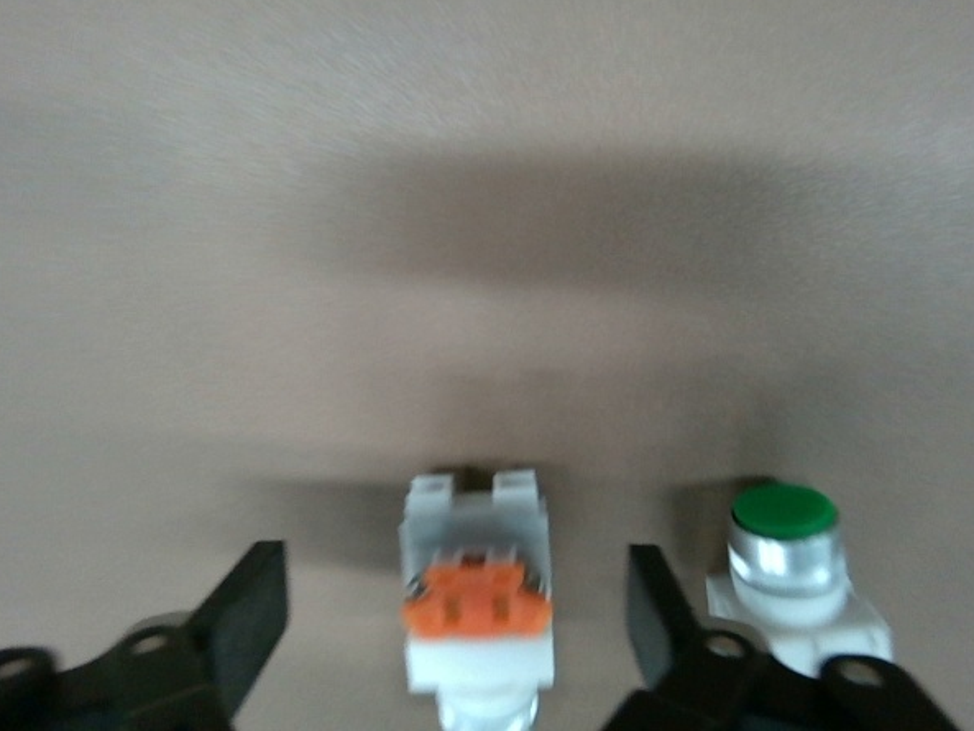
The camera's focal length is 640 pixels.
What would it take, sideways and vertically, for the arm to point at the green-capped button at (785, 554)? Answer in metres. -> Right by 0.081 meters / up by 0.012 meters.
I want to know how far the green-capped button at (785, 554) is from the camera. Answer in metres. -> ~0.155 meters.
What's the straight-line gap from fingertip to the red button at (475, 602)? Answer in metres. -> ~0.011 meters.
